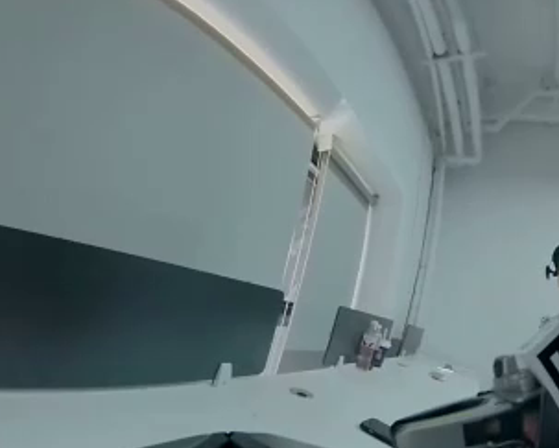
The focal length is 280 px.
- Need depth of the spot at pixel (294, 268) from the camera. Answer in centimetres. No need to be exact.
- 120 centimetres
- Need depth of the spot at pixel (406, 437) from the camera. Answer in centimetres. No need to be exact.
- 18 centimetres
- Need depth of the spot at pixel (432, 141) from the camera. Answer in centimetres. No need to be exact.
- 290 centimetres
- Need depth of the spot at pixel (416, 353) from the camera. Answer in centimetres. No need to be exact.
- 232 centimetres
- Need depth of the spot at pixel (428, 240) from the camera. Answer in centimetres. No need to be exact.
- 271 centimetres
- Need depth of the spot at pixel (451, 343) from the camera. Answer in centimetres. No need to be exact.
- 241 centimetres
